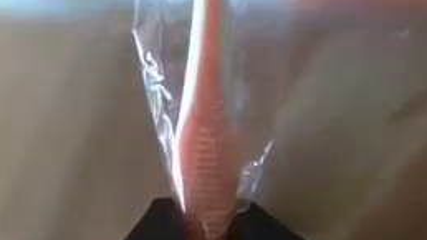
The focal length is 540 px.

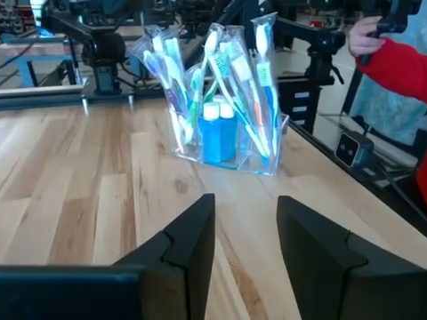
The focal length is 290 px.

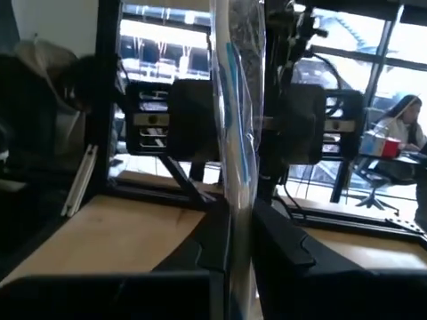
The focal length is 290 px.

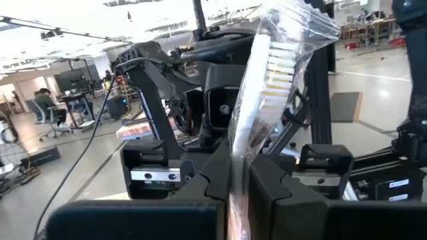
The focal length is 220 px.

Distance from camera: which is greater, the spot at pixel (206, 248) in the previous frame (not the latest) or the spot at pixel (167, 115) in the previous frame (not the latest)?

The spot at pixel (167, 115) in the previous frame (not the latest)

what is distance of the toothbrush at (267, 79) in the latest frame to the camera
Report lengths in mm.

90 mm

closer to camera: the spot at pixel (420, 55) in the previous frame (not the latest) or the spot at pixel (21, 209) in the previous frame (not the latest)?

The spot at pixel (21, 209) in the previous frame (not the latest)

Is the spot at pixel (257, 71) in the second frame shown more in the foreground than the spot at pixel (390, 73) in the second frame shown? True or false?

True

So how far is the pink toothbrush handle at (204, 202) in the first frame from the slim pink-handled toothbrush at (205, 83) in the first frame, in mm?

22 mm

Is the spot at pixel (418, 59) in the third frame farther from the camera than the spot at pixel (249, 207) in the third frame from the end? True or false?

True

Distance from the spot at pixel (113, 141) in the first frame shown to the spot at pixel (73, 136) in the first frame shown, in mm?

10 mm

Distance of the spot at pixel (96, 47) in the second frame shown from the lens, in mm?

642 mm

